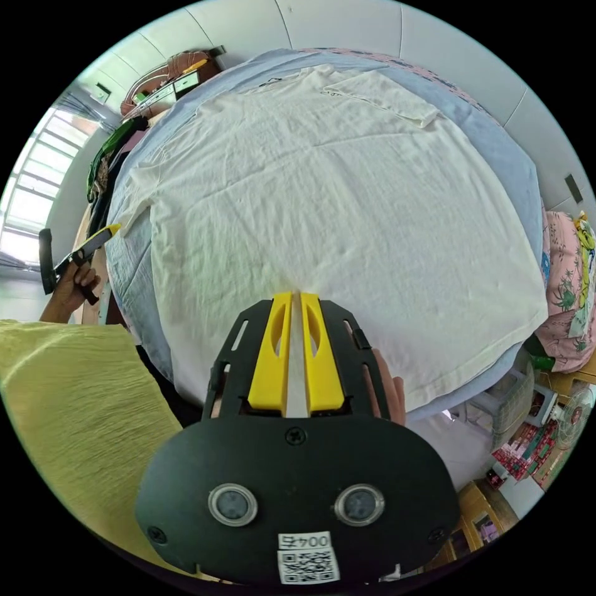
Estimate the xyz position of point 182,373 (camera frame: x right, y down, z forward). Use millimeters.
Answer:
(-170, 110, 211)

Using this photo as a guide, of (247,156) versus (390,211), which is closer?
(390,211)

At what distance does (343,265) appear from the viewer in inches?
7.38

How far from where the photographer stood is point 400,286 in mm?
175

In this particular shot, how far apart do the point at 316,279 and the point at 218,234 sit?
148 mm

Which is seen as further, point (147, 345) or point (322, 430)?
point (147, 345)

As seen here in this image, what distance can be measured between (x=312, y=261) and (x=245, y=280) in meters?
0.083

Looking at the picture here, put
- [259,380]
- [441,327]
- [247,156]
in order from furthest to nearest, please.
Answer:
[247,156] > [441,327] > [259,380]

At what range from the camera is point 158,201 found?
9.67 inches

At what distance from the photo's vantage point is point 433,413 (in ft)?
0.518

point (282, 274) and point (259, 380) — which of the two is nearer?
point (259, 380)

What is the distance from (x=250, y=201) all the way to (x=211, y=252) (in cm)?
8.7

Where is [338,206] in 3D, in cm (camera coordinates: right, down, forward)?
(4.8, -10.8, 19.2)

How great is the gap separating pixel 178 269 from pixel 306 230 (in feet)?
0.636

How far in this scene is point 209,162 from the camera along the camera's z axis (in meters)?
0.237

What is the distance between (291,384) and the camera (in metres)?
0.189

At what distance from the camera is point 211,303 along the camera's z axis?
21.4cm

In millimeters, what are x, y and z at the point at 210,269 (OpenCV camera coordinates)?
(-116, -38, 218)

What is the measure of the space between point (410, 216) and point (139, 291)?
17.59 inches

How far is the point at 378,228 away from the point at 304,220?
0.284ft

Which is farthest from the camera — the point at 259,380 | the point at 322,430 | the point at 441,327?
the point at 441,327

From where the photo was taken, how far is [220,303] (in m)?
0.212

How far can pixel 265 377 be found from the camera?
67 millimetres
